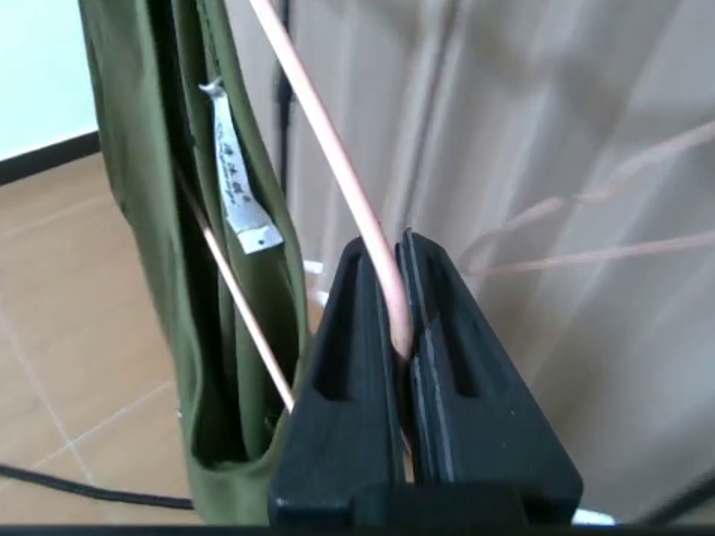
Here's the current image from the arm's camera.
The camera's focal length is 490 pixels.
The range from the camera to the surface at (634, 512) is 102 cm.
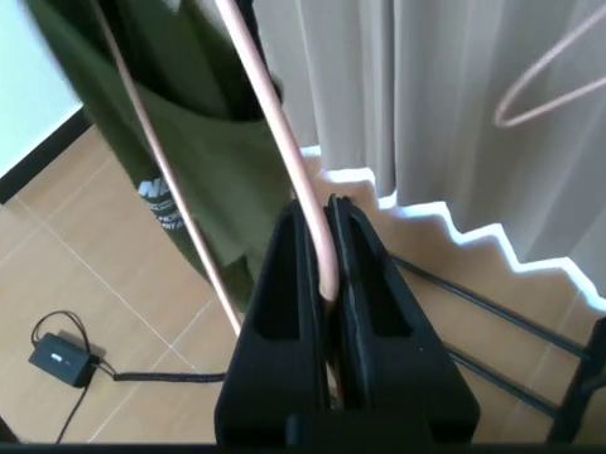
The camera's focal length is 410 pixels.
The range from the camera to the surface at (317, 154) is 129 cm.
